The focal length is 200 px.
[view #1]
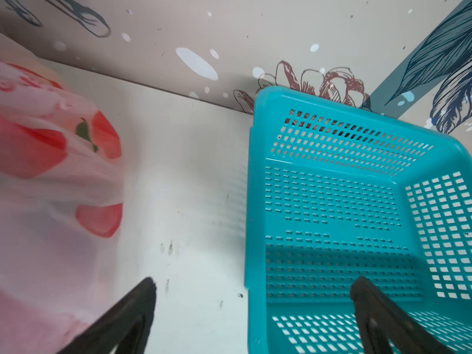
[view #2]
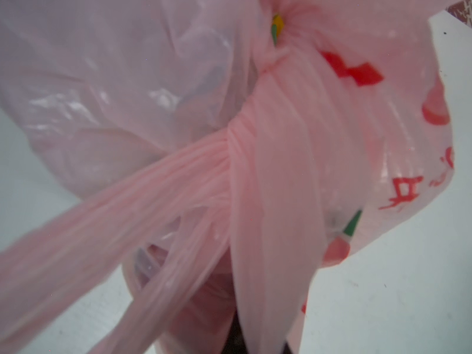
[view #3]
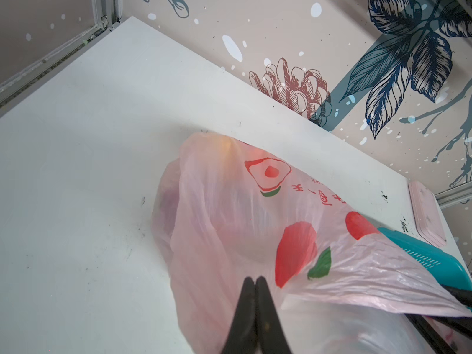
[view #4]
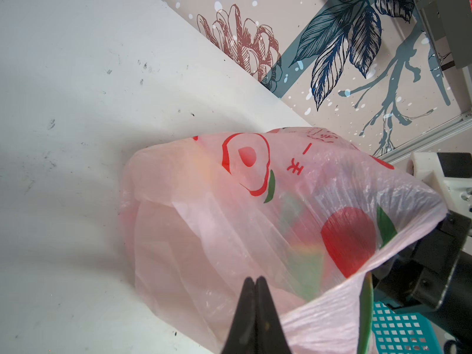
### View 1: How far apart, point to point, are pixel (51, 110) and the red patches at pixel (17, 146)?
4.2 cm

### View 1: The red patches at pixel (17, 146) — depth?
14.1 cm

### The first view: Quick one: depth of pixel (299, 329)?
19.8 cm

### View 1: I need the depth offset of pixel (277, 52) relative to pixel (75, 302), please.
11.8 cm

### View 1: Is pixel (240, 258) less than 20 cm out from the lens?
nope

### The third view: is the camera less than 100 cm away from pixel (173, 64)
yep

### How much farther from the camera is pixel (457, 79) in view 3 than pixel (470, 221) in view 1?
17.3 cm

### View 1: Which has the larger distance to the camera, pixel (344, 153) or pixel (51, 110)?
pixel (344, 153)

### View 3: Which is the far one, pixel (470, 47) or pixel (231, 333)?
pixel (470, 47)

